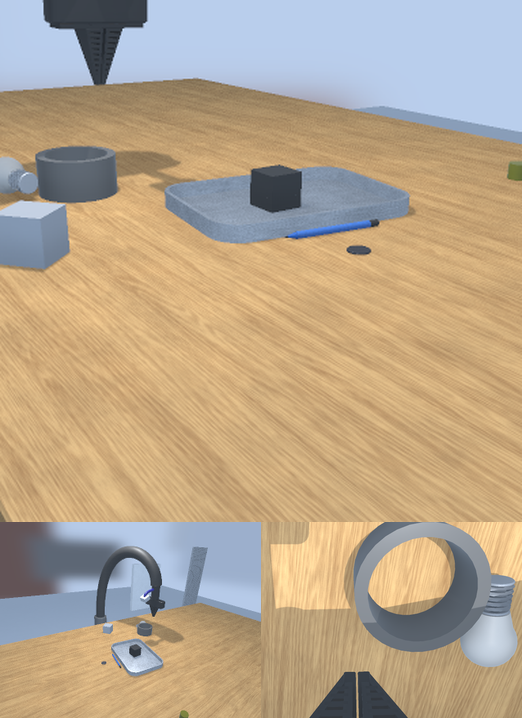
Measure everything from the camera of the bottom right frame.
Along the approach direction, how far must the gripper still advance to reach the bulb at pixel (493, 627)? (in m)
0.091 metres along the approach axis.
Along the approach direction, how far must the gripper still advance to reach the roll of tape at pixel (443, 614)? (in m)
0.105 metres along the approach axis.
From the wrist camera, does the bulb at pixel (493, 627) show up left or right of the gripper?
For the bulb at pixel (493, 627), it's right.
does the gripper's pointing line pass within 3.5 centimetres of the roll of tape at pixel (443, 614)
No
